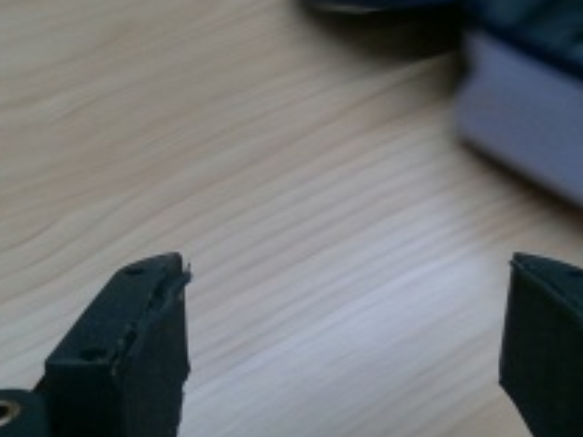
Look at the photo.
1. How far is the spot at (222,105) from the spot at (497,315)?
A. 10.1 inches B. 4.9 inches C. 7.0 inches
B
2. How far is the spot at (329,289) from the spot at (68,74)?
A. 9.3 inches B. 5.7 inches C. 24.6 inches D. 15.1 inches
B
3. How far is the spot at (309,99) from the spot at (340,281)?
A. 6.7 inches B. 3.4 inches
B
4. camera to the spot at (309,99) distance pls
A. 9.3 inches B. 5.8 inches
A
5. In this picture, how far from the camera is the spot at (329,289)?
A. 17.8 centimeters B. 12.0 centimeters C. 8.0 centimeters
A
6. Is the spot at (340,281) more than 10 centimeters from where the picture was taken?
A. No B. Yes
B
